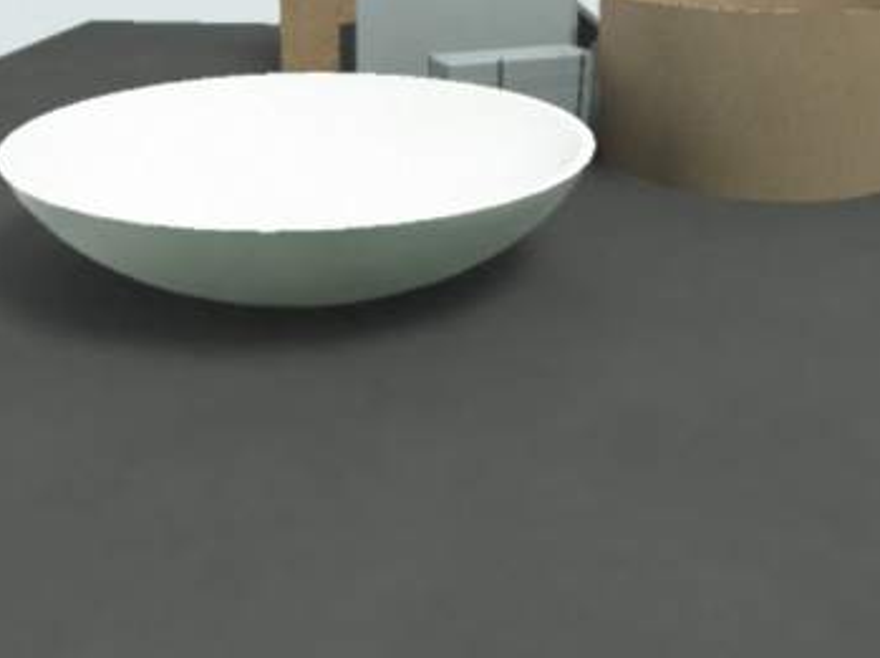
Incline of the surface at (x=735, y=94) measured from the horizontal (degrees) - 85°
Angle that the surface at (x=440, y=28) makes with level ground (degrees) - 90°
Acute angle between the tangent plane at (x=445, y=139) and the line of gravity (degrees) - 43°
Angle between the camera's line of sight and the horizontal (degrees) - 25°
